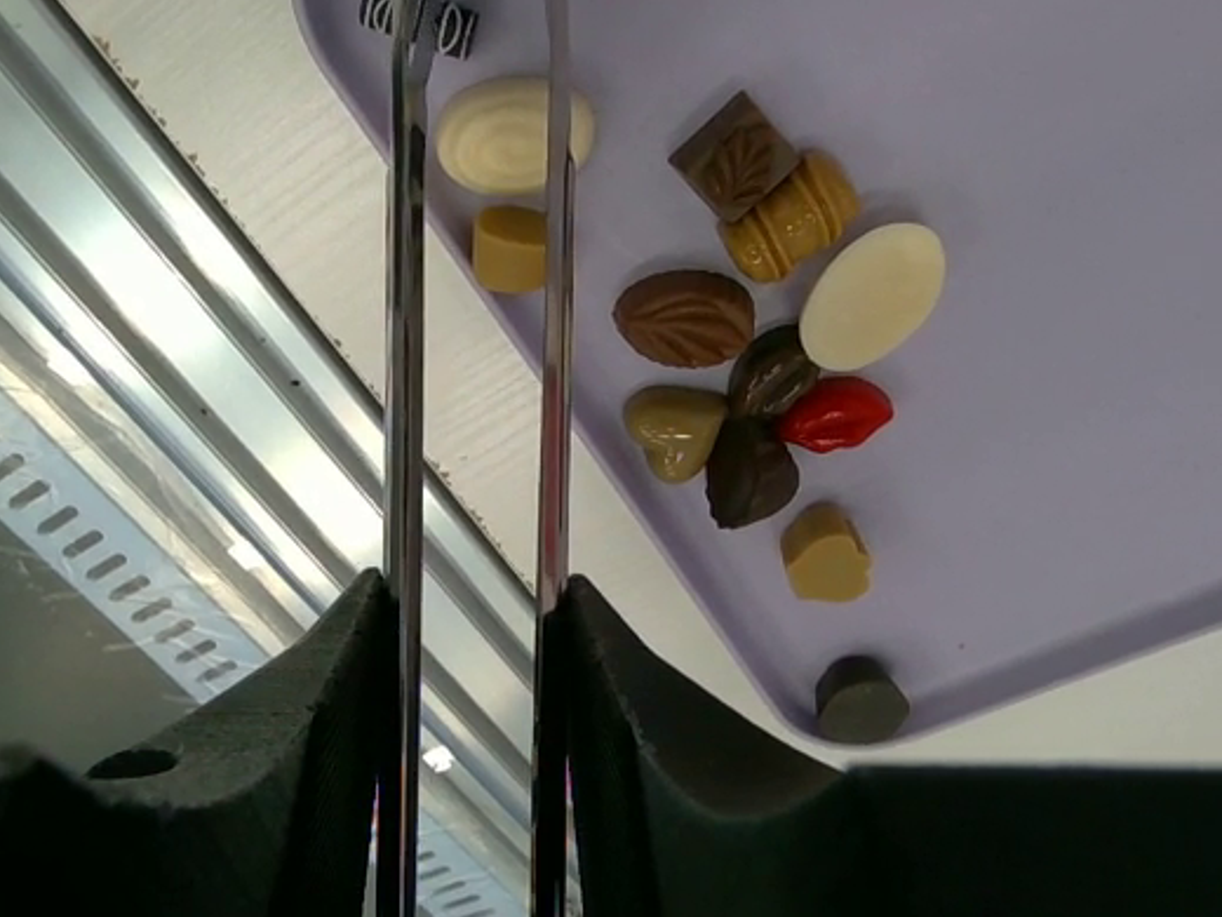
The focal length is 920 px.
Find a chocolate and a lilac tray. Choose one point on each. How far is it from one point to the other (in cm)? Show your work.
Chocolate: pixel (771, 365), depth ≈ 24.2 cm
Lilac tray: pixel (1053, 128), depth ≈ 21.6 cm
Offset in the image plane ≈ 8.0 cm
Depth offset = 24.2 - 21.6 = 2.6 cm
Total distance = √(offset in the image plane² + depth offset²) = √(8.0² + 2.6²) = 8.4 cm
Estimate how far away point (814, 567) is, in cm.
26.7
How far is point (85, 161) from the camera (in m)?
0.24
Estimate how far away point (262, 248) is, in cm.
24.7
